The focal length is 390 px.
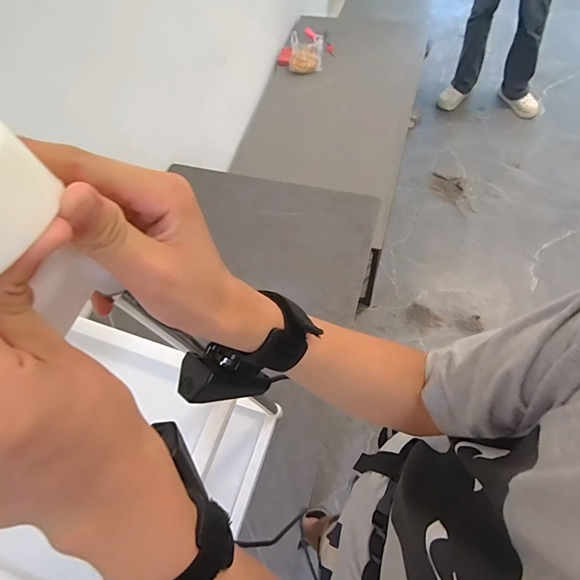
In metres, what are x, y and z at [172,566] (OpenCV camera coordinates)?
(-0.056, 0.130, 0.180)

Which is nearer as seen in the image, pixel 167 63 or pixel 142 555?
pixel 142 555

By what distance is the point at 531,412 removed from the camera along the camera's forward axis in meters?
0.265

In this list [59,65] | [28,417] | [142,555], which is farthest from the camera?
[59,65]

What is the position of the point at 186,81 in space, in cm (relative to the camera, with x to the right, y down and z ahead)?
(-38.3, -77.3, 147.0)

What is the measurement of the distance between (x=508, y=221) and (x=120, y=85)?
5.491ft

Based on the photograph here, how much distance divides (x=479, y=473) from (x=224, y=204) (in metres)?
0.804

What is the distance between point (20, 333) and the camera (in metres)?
0.131

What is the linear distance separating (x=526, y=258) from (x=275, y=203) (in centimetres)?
124.1

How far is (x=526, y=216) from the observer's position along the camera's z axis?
170.5 centimetres

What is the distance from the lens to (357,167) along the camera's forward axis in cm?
177.1

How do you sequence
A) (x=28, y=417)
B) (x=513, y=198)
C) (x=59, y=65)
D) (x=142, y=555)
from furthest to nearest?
1. (x=513, y=198)
2. (x=59, y=65)
3. (x=142, y=555)
4. (x=28, y=417)

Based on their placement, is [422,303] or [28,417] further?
[422,303]

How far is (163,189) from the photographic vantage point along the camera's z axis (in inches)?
7.38

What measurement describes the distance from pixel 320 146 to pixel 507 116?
1080mm

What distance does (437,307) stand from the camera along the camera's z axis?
1574 mm

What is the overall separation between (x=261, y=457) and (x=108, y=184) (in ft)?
1.996

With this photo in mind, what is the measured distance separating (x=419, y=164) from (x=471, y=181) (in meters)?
0.255

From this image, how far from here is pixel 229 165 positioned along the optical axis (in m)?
1.651

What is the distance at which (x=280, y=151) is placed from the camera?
1.658m

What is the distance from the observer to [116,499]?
162mm

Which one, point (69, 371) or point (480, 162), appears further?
point (480, 162)

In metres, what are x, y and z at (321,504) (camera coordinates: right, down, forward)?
(0.103, 0.702, 1.236)
